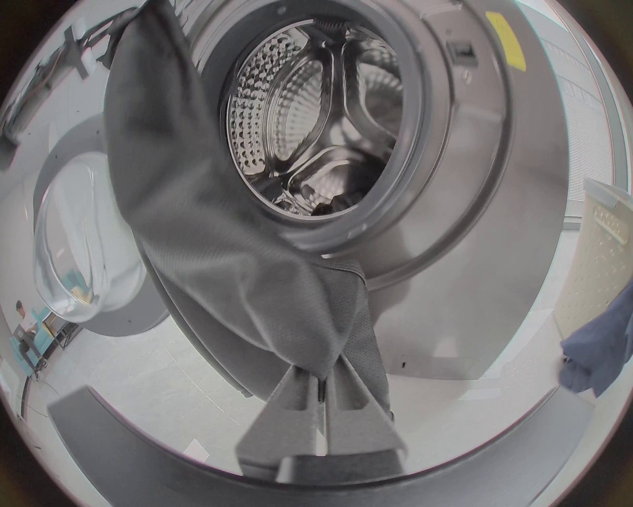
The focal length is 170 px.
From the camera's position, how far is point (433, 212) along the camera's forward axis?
13.0 centimetres

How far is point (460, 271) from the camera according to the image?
13.8 centimetres

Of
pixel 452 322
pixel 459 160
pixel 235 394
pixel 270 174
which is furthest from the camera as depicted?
pixel 270 174

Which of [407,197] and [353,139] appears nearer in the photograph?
[407,197]

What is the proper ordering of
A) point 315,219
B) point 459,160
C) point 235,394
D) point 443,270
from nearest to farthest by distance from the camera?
point 459,160
point 443,270
point 315,219
point 235,394

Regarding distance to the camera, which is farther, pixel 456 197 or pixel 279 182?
pixel 279 182

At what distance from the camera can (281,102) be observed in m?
0.388

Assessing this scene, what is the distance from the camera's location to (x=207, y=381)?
0.368m

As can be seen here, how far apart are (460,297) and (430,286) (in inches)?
1.54

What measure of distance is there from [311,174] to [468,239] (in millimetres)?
434

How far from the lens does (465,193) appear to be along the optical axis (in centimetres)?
10.9

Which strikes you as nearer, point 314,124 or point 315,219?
point 315,219

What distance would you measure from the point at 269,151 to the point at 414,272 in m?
0.527

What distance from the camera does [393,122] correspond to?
0.310 m

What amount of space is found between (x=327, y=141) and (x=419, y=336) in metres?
0.455

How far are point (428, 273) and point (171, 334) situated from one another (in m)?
0.935

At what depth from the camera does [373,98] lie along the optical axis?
295mm

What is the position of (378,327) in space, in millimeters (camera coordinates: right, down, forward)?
(88, 108, 228)

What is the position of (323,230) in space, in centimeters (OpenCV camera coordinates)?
(0.7, -2.6, 19.3)

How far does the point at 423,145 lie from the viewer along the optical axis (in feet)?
0.352

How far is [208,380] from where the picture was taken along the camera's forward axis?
1.215ft

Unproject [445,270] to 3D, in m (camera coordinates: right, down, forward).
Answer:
(0.127, 0.017, 0.145)

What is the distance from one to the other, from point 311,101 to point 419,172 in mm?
413
